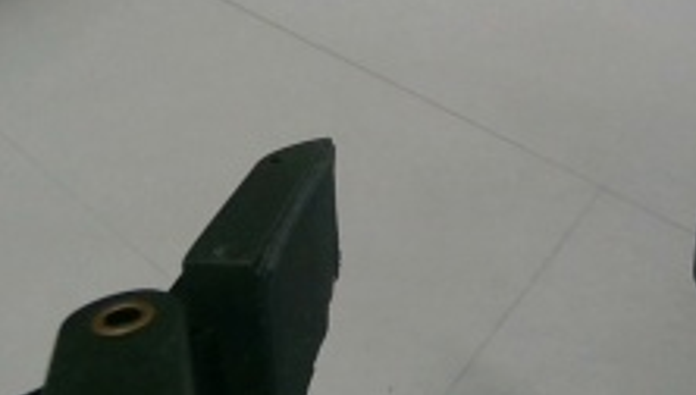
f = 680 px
- Is the spot at pixel x=638, y=283 out past 10 cm from the camera? Answer yes or no.
= yes
- What distance is the spot at pixel x=471, y=318 from the camera at (centimetres)?
= 17.4
- How much further away from here is the spot at pixel x=36, y=39 than the spot at pixel x=650, y=358 (centimetres)?
= 13.3
- What's the depth of the spot at pixel x=628, y=296 in this frame (centimetres)?
= 16.5
- Camera-to-spot at pixel x=374, y=387 range (centimetres)?
= 17.1
